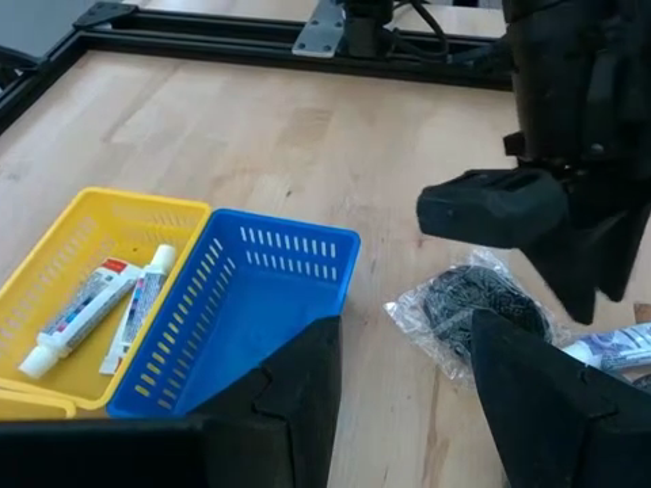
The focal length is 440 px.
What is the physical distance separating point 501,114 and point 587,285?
29.4 cm

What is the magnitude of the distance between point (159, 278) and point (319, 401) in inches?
11.25

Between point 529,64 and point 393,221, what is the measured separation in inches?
8.02

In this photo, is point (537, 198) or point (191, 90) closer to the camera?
point (537, 198)

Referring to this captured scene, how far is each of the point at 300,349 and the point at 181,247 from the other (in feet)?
1.004

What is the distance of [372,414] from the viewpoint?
0.935 ft

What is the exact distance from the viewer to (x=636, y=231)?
211mm

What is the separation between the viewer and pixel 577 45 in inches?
6.64

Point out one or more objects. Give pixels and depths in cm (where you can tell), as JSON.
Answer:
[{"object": "blue tray", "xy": [252, 305], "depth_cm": 34.0}, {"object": "yellow tray", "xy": [49, 265], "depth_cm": 32.9}, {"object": "wrapped dark pouch", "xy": [475, 305]}]

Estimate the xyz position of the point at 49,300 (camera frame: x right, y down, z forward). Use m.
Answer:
(-0.199, 0.041, 0.333)

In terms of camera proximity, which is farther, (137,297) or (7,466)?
(137,297)

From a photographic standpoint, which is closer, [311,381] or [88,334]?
[311,381]

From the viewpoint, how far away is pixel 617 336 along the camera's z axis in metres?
0.282

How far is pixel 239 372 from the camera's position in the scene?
31.0 cm

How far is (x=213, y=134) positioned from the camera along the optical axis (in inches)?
18.36

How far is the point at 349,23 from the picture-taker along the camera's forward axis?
18.76 inches

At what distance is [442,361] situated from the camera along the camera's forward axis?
300 millimetres

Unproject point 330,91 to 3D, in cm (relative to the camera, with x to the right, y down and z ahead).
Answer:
(0.6, -17.0, 49.2)
